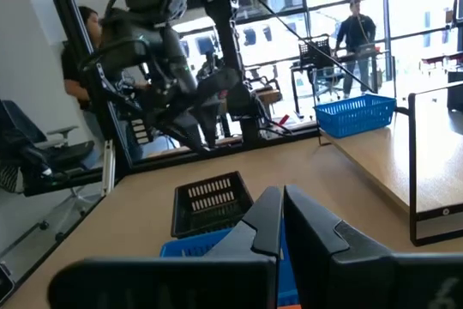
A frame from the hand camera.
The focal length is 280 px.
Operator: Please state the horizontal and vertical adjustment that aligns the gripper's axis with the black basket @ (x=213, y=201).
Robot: Move the gripper 10.3 cm left and 20.1 cm down.
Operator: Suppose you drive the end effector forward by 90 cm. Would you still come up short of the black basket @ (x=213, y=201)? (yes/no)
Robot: no
